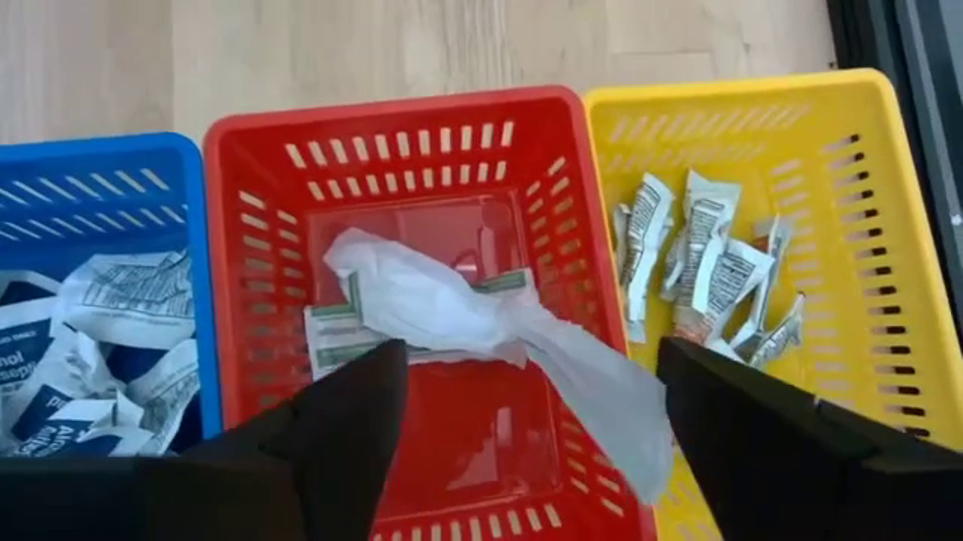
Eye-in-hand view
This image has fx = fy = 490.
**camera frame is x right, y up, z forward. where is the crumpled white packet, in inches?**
(-0.5, -0.5, 6.8)

